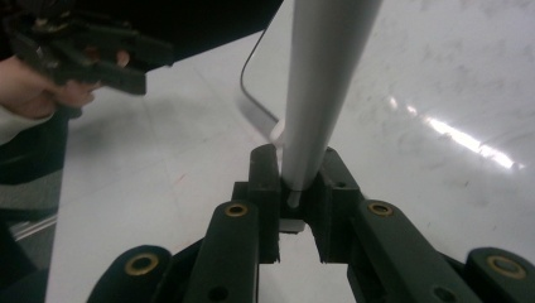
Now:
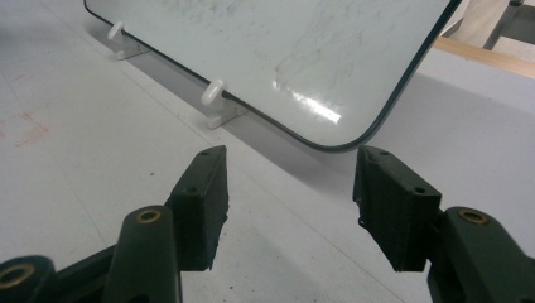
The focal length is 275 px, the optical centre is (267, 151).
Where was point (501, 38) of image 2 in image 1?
out of view
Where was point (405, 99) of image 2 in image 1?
out of view
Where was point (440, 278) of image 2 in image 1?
on the gripper
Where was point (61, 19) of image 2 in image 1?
[213, 90]
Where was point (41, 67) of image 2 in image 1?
[199, 164]
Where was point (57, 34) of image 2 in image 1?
[211, 113]
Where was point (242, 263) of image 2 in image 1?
out of view
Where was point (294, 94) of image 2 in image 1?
out of view
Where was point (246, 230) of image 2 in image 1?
out of view
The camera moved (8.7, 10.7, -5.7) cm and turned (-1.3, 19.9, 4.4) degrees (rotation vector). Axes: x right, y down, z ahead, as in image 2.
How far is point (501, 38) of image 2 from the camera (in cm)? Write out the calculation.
Same point in image 1: out of view, so can't triangulate
Depth: about 129.6 cm
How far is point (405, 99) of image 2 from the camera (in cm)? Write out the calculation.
Same point in image 1: out of view, so can't triangulate
Depth: about 25.8 cm
